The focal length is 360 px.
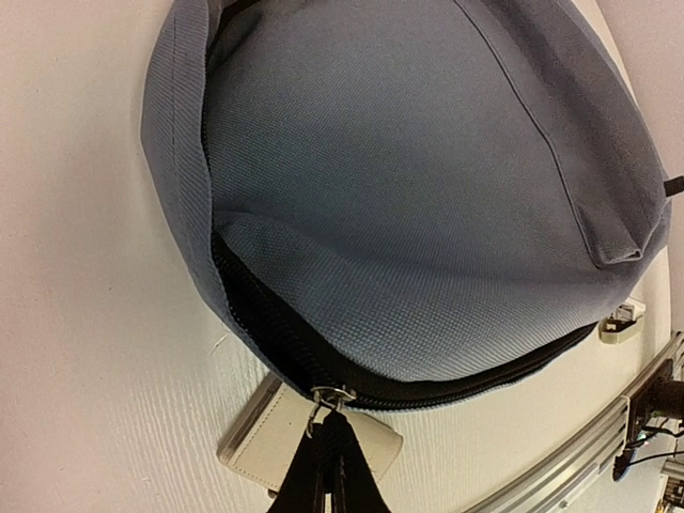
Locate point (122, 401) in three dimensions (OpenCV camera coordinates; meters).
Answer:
(-0.127, 0.091, 0.181)

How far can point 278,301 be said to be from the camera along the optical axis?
3.84 inches

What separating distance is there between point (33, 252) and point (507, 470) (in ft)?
1.420

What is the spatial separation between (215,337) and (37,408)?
5.15 inches

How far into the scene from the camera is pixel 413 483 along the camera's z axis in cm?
24.7

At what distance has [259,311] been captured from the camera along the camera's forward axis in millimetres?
96

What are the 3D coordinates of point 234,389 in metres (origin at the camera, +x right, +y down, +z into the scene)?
(-0.061, 0.086, 0.208)

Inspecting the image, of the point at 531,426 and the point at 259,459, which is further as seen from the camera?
the point at 531,426

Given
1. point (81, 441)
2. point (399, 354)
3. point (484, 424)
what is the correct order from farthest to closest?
1. point (484, 424)
2. point (81, 441)
3. point (399, 354)

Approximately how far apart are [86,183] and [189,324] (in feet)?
0.356

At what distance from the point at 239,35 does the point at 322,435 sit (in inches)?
7.62

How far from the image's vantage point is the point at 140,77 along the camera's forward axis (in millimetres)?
200

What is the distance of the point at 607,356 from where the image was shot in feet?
1.208

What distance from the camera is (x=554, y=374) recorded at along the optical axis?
31.9 cm

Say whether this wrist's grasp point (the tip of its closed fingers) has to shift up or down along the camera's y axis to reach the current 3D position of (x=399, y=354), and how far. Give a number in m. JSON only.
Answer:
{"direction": "up", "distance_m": 0.023}

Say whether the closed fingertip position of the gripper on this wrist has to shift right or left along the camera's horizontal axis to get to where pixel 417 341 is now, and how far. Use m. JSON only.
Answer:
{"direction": "right", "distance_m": 0.024}

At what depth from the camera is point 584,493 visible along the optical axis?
0.335 meters

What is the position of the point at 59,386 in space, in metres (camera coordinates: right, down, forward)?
(-0.166, 0.083, 0.167)

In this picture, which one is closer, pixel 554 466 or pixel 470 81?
pixel 470 81

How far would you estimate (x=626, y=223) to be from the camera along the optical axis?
0.182 metres

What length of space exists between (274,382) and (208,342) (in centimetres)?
4.7

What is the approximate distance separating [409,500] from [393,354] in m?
0.235

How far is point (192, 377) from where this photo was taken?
19.9 cm

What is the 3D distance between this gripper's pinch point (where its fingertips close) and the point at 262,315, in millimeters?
39

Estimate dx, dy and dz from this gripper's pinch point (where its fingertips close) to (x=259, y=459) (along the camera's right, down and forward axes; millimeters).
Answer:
(-45, 75, 98)

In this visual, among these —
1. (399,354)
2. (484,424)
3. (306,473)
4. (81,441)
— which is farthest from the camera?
(484,424)

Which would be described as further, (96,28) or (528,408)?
(528,408)
